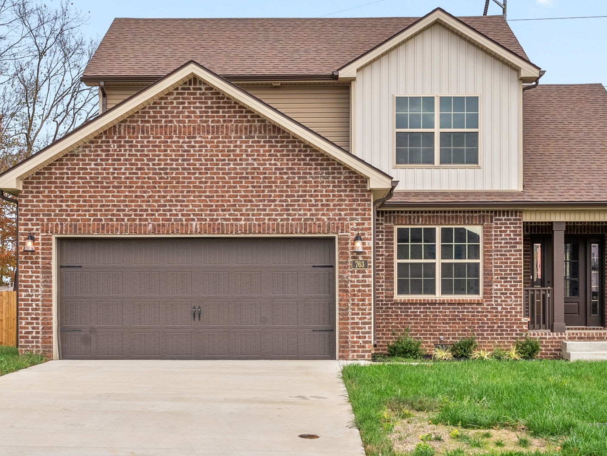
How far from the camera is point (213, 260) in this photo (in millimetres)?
13700

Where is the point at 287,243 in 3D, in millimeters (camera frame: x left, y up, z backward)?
(292, -291, -13694)

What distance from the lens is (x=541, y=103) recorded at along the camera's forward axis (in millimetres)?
18826

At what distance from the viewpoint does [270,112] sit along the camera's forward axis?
13.3 metres

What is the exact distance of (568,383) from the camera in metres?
10.4

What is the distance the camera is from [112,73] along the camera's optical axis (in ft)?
55.5

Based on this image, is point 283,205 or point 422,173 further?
point 422,173

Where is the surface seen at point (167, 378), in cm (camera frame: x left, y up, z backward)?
(204, -226, -1132)

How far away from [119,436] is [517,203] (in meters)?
10.1

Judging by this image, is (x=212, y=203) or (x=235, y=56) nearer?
(x=212, y=203)

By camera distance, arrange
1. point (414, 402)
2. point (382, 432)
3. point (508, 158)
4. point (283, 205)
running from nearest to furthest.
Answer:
point (382, 432)
point (414, 402)
point (283, 205)
point (508, 158)

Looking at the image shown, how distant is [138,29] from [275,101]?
5036 millimetres

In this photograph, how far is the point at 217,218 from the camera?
44.1 feet

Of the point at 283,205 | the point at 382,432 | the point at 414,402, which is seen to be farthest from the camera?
the point at 283,205

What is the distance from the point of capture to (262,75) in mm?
16541

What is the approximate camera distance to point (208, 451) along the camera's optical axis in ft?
23.4

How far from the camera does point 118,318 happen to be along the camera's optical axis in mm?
13697

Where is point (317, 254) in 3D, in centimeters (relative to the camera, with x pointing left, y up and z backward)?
(-27, -48, -1366)

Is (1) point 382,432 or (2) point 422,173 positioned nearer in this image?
(1) point 382,432

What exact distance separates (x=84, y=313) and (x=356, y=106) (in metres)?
6.96

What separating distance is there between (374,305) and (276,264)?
108 inches

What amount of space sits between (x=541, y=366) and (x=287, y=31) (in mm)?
10908

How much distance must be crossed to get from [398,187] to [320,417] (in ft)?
27.0
